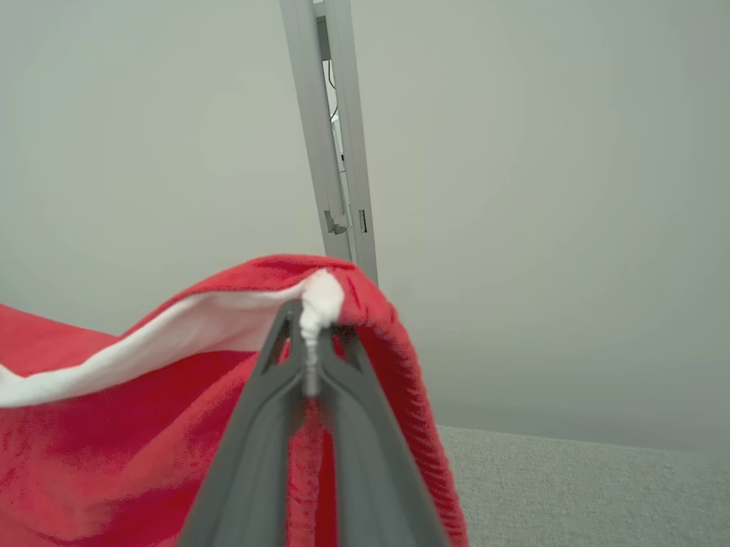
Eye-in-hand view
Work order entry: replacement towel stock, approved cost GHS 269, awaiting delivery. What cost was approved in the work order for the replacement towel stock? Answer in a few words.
GHS 269

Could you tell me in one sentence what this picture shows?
A dark grey gripper is pinching a red and white piece of fabric in front of pale panels separated by a metal-framed gap.

What distance separates the point at x=36, y=126 from the camera in cm? Digits only.
64.2

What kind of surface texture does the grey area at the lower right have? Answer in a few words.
Fine, speckled texture

In this photo, does the point at x=680, y=205 lie less than 22 centimeters from the point the shot was taken from? Write 1 for yes and 0 for no.
0

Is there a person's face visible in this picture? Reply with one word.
No

How much distance separates the camera from the point at x=393, y=39 in cm? Digits only.
49.1

How far is the point seen at x=325, y=143 from me, looking through this camera in cm? Digits only.
56.7

